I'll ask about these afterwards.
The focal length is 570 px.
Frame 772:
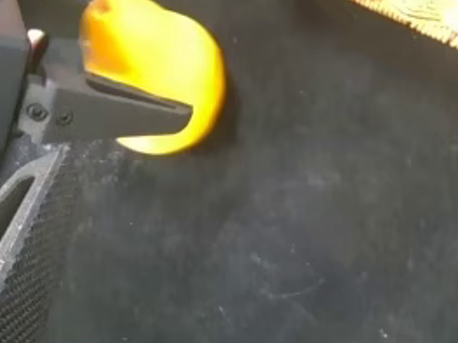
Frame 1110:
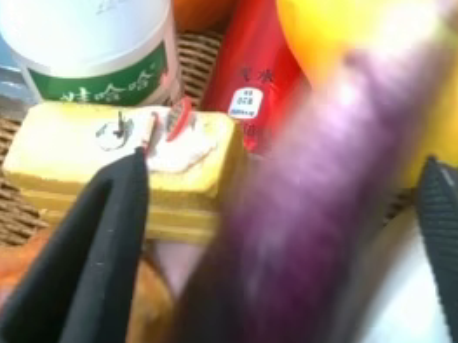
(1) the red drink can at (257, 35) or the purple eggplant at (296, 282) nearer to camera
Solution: The purple eggplant
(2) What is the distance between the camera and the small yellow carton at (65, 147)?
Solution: 15.8 cm
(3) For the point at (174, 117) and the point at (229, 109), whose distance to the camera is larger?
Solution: The point at (229, 109)
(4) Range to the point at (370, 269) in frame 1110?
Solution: 16.1 cm
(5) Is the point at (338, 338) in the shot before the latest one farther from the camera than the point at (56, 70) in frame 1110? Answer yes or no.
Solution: Yes
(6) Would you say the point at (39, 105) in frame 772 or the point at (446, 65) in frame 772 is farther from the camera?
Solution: The point at (446, 65) in frame 772
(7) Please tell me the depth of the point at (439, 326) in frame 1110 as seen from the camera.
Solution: 14.3 cm
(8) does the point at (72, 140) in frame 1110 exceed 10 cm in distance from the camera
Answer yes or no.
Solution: Yes
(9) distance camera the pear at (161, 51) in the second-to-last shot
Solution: 27.1 cm
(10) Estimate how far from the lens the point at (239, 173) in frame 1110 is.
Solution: 15.9 cm
